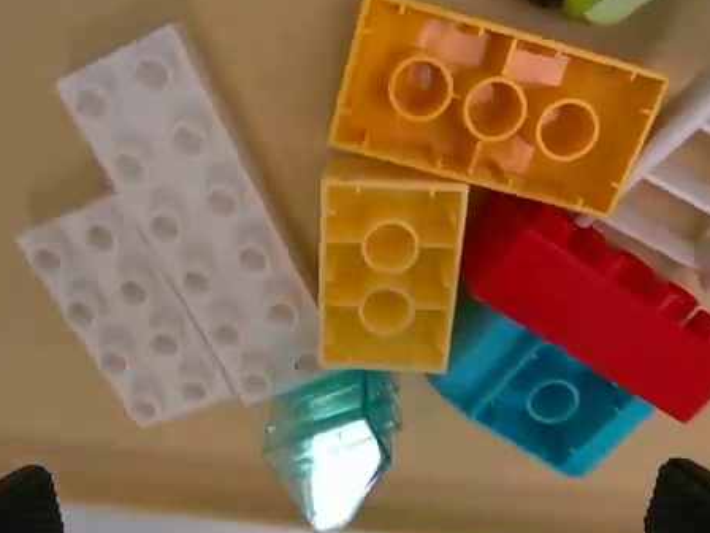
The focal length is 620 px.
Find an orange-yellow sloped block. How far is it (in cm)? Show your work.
Position in the image: (450, 94)
Edges: (347, 66), (640, 146)
Size in the image = sqrt((640 - 347)^2 + (146 - 66)^2) = 304 px
Real size ≈ 6.5 cm
Depth = focal length * real size / size in the image = 620 * 6.5 / 304 = 13.3 cm
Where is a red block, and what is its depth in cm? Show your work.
Position in the image: (552, 275)
Edges: (570, 352), (631, 253)
Size in the image = sqrt((631 - 570)^2 + (352 - 253)^2) = 116 px
Real size ≈ 2.7 cm
Depth = focal length * real size / size in the image = 620 * 2.7 / 116 = 14.4 cm
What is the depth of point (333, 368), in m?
0.177
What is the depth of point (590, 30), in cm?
14.7
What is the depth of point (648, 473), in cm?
19.8
